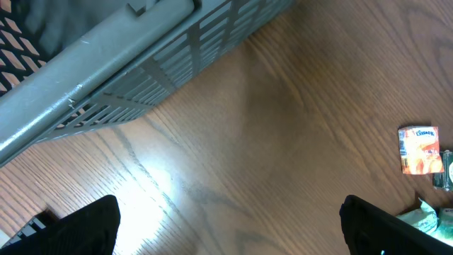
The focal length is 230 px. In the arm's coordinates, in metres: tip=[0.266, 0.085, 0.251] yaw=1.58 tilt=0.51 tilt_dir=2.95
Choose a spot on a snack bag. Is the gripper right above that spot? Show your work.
Snack bag: at (419, 137)
Spot straight below the gripper: (208, 156)
Error right in the picture ≈ 0.324 m
Error up in the picture ≈ 0.033 m
Picture right, in the arm's axes = (cos(yaw), sin(yaw)) = (cos(1.58), sin(1.58)) = (-0.009, 1.000)
Picture up, in the arm's axes = (-sin(yaw), cos(yaw)) = (-1.000, -0.009)
Move = error right × picture right + error up × picture up = 0.324 × (-0.009, 1.000) + 0.033 × (-1.000, -0.009) = (-0.036, 0.324) m
Goal = tip + move = (0.266, 0.085) + (-0.036, 0.324) = (0.230, 0.409) m
Length of the move = √((-0.036)² + 0.324²) = 0.326 m
Lined up (within 0.02 m)? 0.326 ≥ 0.02, so no
